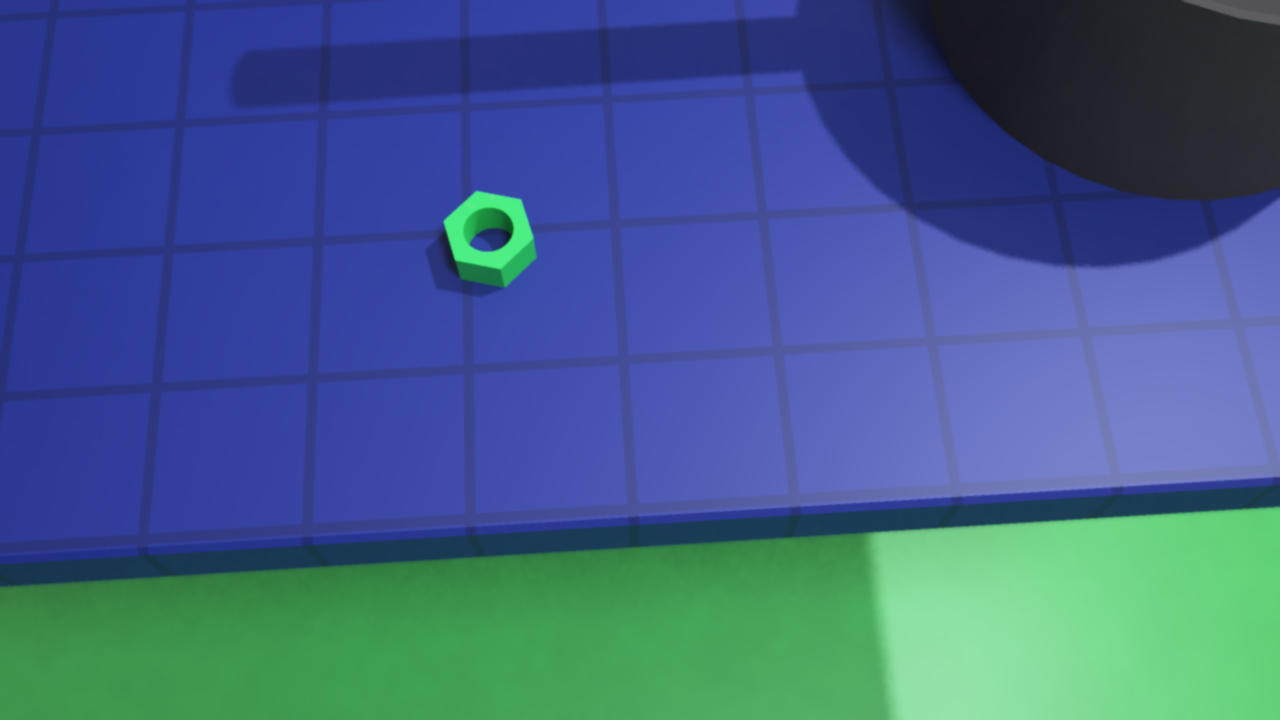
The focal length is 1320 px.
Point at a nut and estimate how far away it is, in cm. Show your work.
Location: (484, 218)
Opposite edges: (477, 192), (505, 286)
Size in the image = √((505 − 477)² + (286 − 192)²) = 98 px
Actual size ≈ 3.2 cm
Distance from the camera = focal length × actual size / size in the image = 1320 × 3.2 / 98 = 43.1 cm
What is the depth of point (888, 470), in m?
0.403
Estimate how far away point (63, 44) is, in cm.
46.7
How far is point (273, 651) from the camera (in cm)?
108.4
